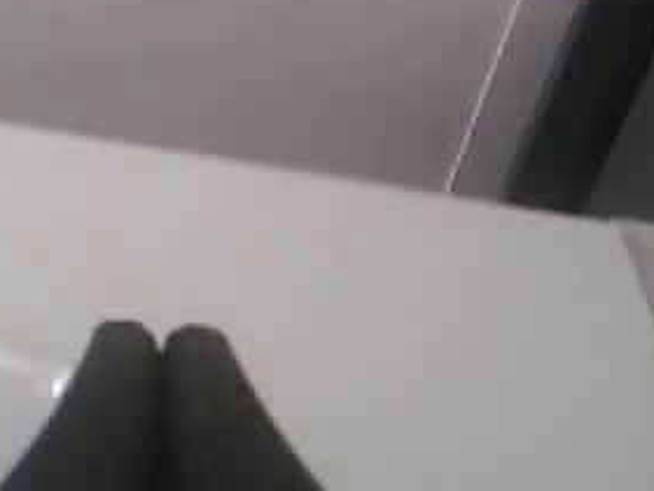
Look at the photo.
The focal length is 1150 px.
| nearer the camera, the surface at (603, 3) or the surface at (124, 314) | the surface at (124, 314) |
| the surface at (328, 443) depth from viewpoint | 567 millimeters |
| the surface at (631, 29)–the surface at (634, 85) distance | 53 millimeters |
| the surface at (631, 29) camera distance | 1030 millimeters |
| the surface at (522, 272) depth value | 699 millimeters |
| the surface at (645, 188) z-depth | 1104 millimeters |
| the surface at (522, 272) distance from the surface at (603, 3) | 425 millimeters |
